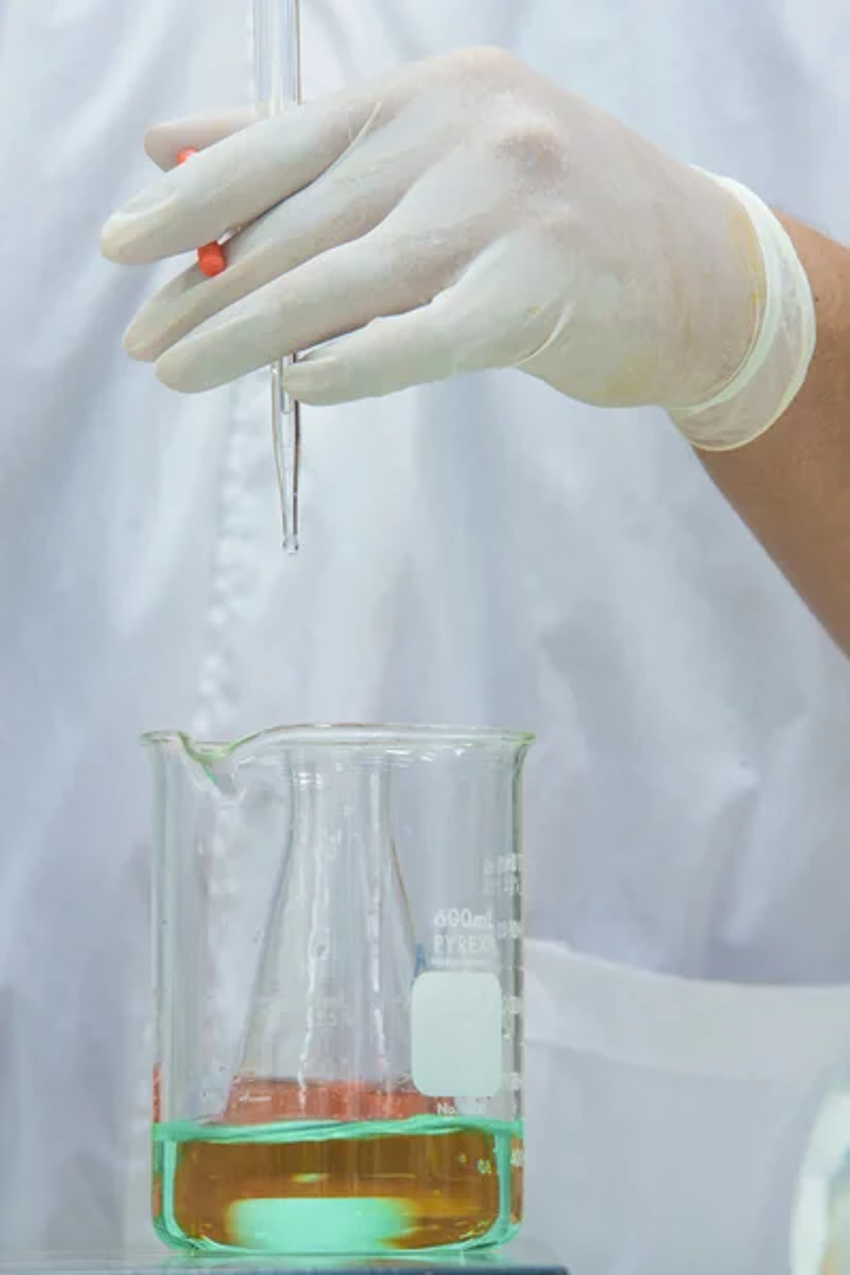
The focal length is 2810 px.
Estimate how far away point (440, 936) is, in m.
0.679
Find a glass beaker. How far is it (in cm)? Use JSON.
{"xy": [336, 991], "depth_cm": 67.6}
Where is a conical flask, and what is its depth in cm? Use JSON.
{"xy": [332, 959], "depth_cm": 67.9}
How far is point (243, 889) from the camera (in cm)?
70.7
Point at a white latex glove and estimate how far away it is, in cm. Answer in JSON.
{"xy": [466, 253], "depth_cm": 69.7}
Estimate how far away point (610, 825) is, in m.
0.858
